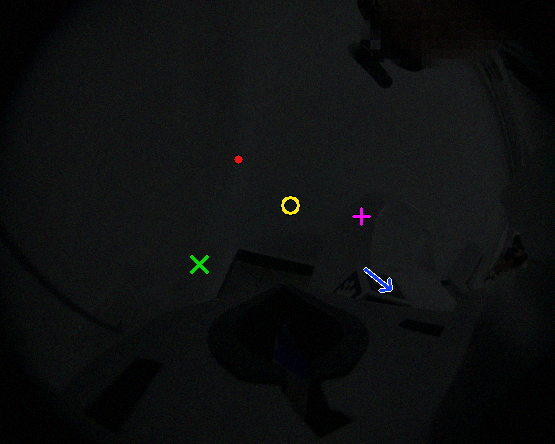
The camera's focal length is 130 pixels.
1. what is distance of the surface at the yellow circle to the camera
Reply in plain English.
The surface at the yellow circle lies at roughly 25.5 in from the camera.
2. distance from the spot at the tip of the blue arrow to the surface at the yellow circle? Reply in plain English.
The surface at the yellow circle lies at a distance from the spot at the tip of the blue arrow of about 22.0 in.
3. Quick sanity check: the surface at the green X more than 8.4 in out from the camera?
Yes
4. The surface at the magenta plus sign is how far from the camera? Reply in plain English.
The surface at the magenta plus sign is at a depth of 12.5 in.
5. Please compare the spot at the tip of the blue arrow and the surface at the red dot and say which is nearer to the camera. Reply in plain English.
Of the spot at the tip of the blue arrow and the surface at the red dot, nearest the camera position is the spot at the tip of the blue arrow.
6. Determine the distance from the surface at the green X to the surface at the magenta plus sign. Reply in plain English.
The surface at the green X and the surface at the magenta plus sign are 18.9 in apart.
